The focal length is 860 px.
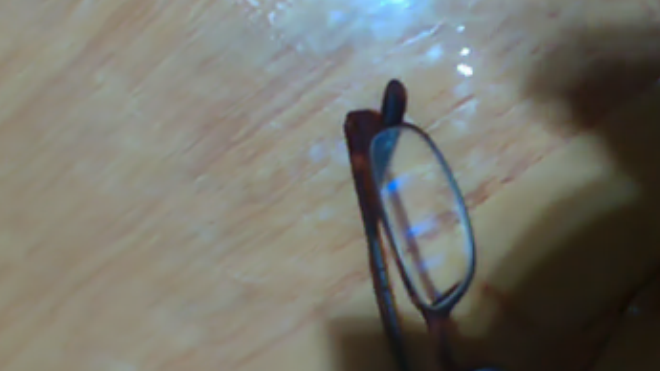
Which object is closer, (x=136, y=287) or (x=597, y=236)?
(x=597, y=236)

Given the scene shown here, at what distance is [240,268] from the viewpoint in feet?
0.822

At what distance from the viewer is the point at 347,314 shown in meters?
0.249

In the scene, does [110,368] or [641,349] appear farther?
[110,368]

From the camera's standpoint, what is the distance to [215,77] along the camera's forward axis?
0.241m

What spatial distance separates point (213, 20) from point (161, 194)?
5.2 cm

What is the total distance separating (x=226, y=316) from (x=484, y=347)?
7.5cm

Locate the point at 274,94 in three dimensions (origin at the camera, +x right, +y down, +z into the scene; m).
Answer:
(-0.015, -0.025, 0.239)

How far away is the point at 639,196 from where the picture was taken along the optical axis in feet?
0.758

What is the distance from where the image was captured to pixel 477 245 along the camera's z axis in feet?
0.786

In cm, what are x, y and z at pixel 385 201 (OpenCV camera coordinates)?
(1.5, 0.5, 24.1)

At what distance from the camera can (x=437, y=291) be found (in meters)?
0.244

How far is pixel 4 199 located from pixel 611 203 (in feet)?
0.570

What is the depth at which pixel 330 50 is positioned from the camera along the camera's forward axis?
235 millimetres

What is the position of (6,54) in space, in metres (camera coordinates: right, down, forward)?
(-0.093, -0.038, 0.248)

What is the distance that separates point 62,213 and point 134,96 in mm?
42

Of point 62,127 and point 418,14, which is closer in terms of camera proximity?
point 418,14

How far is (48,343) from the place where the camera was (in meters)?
0.264

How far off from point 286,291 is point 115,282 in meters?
0.052

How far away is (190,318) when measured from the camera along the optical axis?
25.6 centimetres
